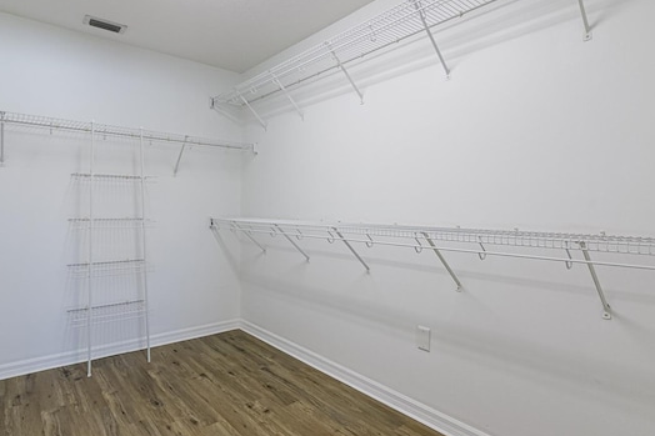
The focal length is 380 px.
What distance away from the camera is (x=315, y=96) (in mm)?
2881

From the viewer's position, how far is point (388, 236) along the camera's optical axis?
2.35 meters

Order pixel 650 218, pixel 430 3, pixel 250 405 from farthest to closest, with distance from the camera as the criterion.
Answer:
1. pixel 250 405
2. pixel 430 3
3. pixel 650 218

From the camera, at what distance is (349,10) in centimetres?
257

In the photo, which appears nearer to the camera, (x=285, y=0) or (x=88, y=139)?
(x=285, y=0)

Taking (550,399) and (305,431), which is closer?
(550,399)

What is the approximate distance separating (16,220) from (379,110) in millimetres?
2630

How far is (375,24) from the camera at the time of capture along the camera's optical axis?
2056 mm

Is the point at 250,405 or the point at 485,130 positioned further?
the point at 250,405

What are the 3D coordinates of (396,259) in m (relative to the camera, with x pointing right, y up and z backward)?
(0.42, -0.24, -2.30)

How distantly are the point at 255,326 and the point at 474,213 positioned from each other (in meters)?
2.40

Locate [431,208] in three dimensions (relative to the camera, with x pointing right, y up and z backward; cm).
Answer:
(57, 6, -210)

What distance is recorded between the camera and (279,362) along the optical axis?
2.95 meters

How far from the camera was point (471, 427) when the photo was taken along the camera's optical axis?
6.33 feet

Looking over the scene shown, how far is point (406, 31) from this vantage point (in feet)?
6.93

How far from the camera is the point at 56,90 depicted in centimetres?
283

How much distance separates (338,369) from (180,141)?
2300mm

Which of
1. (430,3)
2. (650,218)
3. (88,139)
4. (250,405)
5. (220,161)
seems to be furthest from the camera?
(220,161)

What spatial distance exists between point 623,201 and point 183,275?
3199 millimetres

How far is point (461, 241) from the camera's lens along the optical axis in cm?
187

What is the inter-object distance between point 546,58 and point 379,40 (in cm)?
98

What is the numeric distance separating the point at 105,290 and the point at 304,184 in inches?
71.2

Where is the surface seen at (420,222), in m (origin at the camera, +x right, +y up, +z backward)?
(0.53, -0.03, -2.15)
